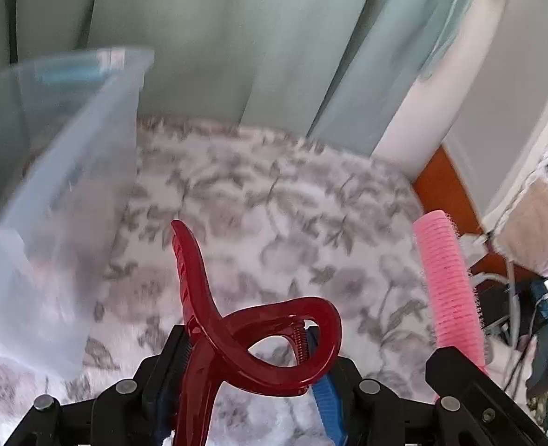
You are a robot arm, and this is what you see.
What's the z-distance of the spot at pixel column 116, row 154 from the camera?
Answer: 22.9 centimetres.
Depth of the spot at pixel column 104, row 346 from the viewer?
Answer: 19.1 centimetres.
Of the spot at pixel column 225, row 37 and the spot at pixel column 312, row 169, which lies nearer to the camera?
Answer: The spot at pixel column 225, row 37.
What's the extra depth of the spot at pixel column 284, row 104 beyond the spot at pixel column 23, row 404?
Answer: 27.1 centimetres.
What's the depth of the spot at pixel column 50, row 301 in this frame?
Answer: 13.2 centimetres.
